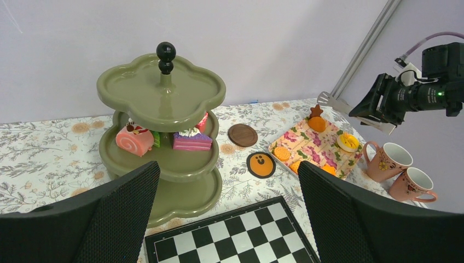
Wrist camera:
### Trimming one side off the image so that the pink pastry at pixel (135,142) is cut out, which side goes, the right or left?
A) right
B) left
B) left

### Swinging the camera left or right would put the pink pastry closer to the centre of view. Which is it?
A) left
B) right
A) left

